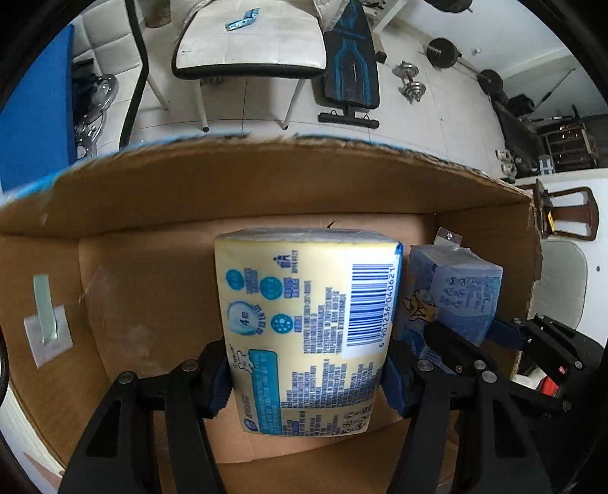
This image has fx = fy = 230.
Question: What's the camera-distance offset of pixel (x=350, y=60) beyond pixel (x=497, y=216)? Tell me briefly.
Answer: About 62.4 centimetres further away.

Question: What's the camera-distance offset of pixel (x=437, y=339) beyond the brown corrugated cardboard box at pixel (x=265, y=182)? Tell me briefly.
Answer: About 2.4 centimetres further away.

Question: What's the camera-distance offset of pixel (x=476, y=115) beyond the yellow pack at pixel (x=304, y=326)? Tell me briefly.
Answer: About 115.1 centimetres further away.

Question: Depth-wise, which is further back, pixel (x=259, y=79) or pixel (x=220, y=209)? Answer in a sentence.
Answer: That's pixel (x=259, y=79).

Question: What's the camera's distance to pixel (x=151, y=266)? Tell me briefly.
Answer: About 13.7 centimetres.

